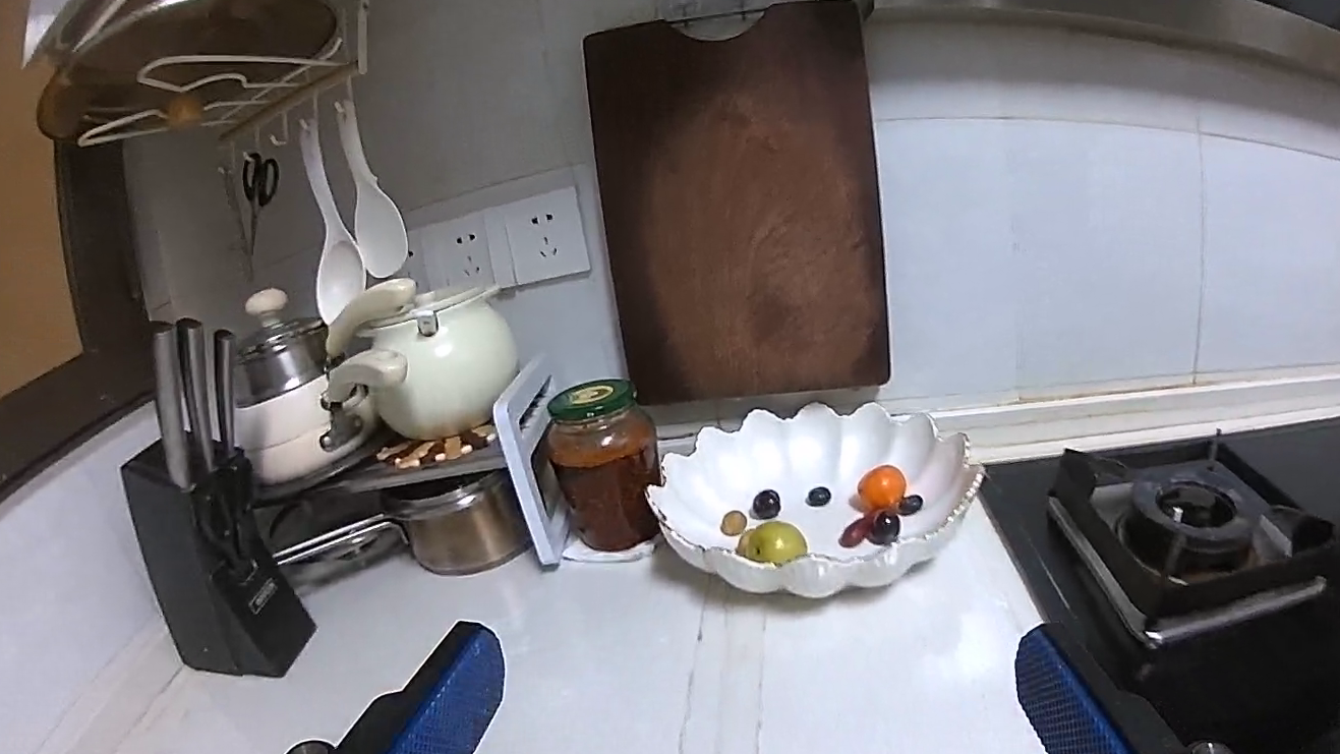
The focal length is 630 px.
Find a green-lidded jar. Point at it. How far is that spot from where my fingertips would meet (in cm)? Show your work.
Where the fingertips would meet: at (757, 610), depth ≈ 13.1 cm
Green-lidded jar: at (599, 439), depth ≈ 53.2 cm
Forward = object depth - fingertip depth = 53.2 - 13.1 = 40.1 cm
Right of the fingertips ≈ -13.7 cm
Down from the fingertips ≈ -4.2 cm
Straight-line distance = √(forward² + right² + down²) = √(40.1² + (-13.7)² + (-4.2)²) = 42.6 cm
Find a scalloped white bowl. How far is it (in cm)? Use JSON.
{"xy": [803, 452], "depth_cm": 64.9}
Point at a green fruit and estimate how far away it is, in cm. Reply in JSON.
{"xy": [774, 539], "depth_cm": 48.0}
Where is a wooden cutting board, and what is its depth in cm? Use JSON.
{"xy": [735, 154], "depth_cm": 53.9}
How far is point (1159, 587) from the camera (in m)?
0.345
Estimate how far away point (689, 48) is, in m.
0.495
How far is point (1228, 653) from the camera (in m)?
0.326
